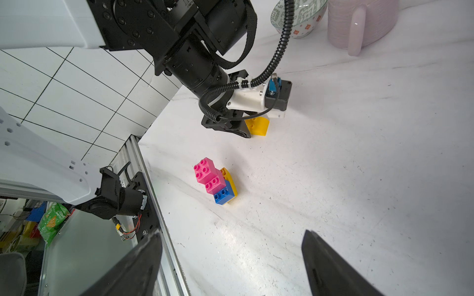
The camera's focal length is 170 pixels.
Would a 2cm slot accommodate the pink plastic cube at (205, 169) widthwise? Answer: no
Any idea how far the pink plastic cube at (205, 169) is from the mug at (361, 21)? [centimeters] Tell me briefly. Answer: Best guess: 32.0cm.
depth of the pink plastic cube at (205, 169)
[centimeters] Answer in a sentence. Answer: The depth is 28.8cm.
